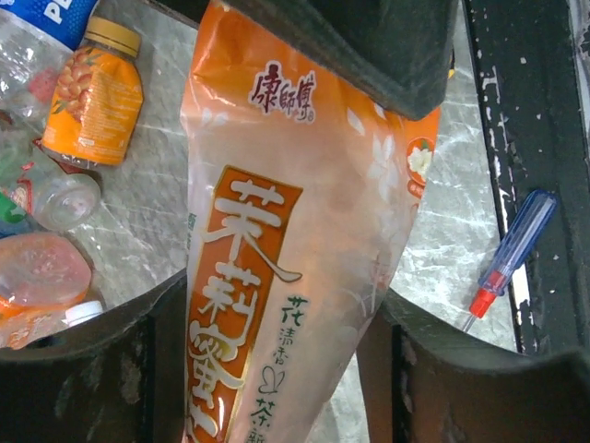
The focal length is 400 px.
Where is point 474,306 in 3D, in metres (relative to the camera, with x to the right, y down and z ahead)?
(0.138, 0.065, 0.304)

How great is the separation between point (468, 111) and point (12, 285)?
37.8cm

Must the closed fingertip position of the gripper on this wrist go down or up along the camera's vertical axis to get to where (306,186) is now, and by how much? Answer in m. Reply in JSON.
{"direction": "up", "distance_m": 0.026}

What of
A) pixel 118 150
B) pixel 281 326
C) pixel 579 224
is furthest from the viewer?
pixel 118 150

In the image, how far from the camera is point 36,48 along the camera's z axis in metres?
0.296

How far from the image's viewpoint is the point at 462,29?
29.0cm

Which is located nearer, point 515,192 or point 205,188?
point 205,188

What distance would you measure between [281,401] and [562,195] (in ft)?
0.918

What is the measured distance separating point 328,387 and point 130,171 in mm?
326

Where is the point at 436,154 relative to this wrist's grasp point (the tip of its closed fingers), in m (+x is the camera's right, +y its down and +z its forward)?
(0.115, -0.070, 0.157)

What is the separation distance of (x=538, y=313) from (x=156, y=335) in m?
0.309

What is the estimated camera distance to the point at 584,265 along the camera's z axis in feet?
0.950

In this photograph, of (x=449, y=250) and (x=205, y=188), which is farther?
(x=449, y=250)

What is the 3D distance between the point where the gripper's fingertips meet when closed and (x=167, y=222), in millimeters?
249

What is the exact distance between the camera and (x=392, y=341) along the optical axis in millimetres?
84

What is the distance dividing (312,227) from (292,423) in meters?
0.053

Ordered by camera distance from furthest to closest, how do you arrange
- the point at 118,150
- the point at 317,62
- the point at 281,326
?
the point at 118,150 → the point at 281,326 → the point at 317,62

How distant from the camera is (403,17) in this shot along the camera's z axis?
0.248 feet

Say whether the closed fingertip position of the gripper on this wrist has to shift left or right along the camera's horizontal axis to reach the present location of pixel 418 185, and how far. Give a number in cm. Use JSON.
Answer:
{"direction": "right", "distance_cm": 3.7}

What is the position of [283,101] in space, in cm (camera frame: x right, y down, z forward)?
(-0.3, -2.8, 9.1)

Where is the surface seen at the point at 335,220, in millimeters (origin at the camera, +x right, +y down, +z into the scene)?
(9, 0, 91)

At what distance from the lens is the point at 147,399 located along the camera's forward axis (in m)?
0.088

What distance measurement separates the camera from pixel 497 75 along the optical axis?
11.30 inches

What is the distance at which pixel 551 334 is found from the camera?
30.3cm

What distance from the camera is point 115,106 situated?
0.325 metres

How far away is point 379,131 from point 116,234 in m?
0.355

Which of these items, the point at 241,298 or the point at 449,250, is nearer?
the point at 241,298
